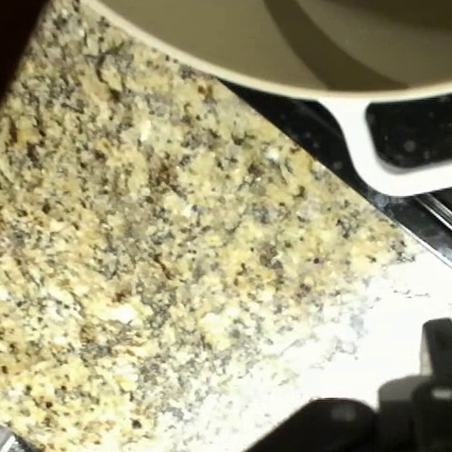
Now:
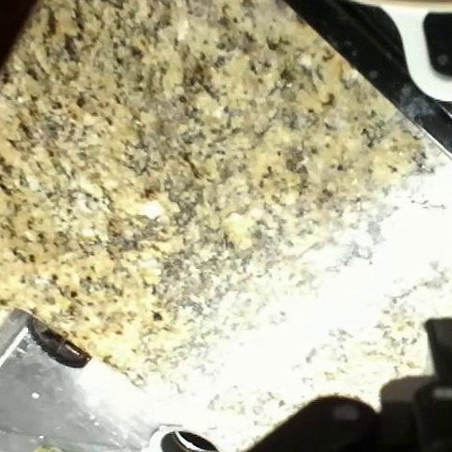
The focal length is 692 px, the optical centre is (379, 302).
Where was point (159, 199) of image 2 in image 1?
[132, 303]
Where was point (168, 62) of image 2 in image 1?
[132, 164]
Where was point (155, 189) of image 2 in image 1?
[126, 292]
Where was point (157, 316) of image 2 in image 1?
[136, 424]
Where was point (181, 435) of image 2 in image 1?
out of view
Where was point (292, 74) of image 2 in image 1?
[260, 168]
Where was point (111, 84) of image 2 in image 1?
[76, 189]
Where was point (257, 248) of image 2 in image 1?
[235, 348]
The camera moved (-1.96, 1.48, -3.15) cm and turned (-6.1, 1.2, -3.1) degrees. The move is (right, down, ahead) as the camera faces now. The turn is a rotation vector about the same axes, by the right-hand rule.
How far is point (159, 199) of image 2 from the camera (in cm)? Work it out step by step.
In image 1: (132, 303)
Lens distortion: small
With the camera's turn undone = (132, 303) rotated by (6.1, -1.2, 3.1) degrees = (116, 215)
Disparity in x = 116 - 159 = -43 px
Pixels from centre = 116 - 379 = -263 px
Depth = (focal length × move right - pixels from centre × move ahead) / disparity = (692 × (-1.96) - (-263) × (-3.15)) / (-43) = (-1356.32 - 828.45) / (-43) = -2184.77 / (-43) = 50.8 cm
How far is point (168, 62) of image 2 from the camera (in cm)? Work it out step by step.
In image 1: (132, 164)
Lens distortion: small
With the camera's turn undone = (132, 164) rotated by (6.1, -1.2, 3.1) degrees = (118, 70)
Disparity in x = 118 - 168 = -50 px
Pixels from centre = 118 - 379 = -261 px
Depth = (focal length × move right - pixels from centre × move ahead) / disparity = (692 × (-1.96) - (-261) × (-3.15)) / (-50) = (-1356.32 - 822.15) / (-50) = -2178.47 / (-50) = 43.6 cm
